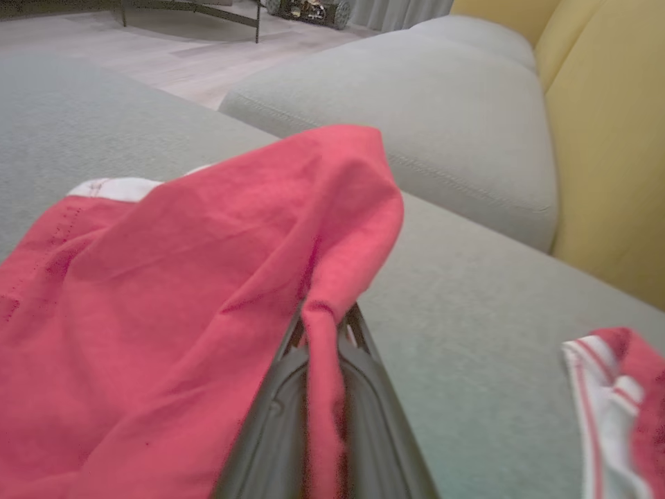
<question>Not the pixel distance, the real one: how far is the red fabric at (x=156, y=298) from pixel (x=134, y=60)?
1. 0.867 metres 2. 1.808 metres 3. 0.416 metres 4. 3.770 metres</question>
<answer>2</answer>
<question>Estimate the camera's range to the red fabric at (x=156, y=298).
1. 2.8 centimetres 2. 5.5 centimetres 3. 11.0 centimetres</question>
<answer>3</answer>
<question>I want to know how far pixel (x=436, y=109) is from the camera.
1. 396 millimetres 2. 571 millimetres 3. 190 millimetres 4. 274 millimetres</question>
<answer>2</answer>
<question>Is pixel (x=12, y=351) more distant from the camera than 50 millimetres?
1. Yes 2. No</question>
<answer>1</answer>
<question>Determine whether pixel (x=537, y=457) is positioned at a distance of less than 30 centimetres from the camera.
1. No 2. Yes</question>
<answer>2</answer>
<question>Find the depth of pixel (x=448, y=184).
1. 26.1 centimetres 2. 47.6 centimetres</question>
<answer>2</answer>
